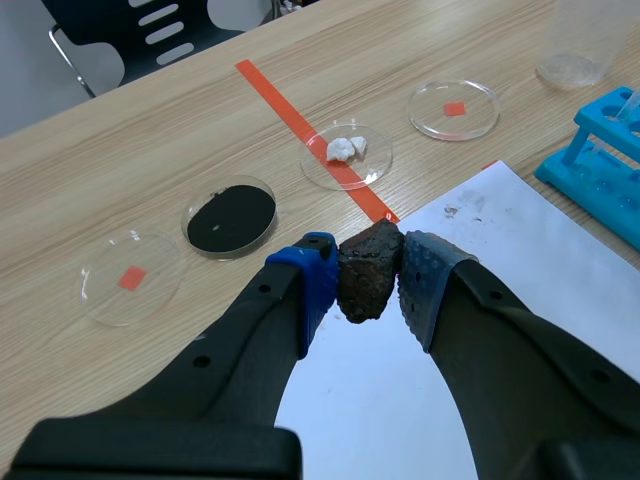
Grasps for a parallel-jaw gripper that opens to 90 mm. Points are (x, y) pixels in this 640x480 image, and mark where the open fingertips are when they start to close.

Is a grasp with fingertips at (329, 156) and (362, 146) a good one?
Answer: No

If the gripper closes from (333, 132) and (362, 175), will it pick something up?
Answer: Yes

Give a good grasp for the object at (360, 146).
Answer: [[312, 161], [380, 142]]

